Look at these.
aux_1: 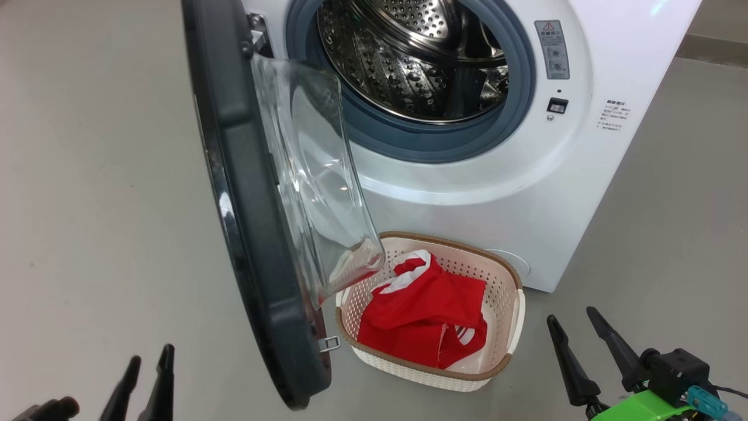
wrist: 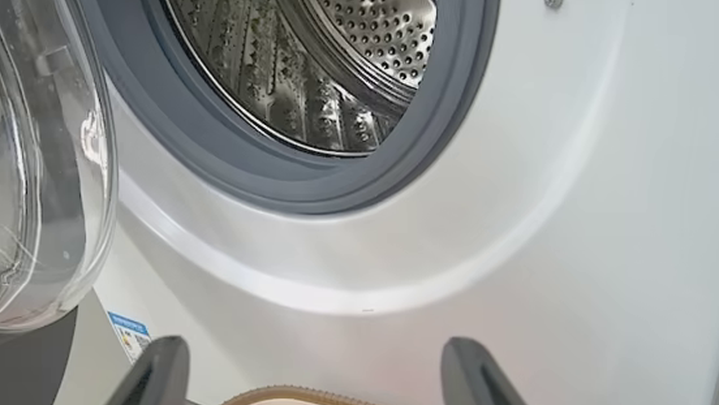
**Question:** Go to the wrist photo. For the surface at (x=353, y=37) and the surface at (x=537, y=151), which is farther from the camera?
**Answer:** The surface at (x=353, y=37)

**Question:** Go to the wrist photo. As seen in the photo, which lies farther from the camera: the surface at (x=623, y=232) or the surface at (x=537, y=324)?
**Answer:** The surface at (x=537, y=324)

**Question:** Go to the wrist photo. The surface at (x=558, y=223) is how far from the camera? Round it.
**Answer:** Approximately 0.36m

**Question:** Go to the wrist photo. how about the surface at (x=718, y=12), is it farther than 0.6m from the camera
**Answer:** No

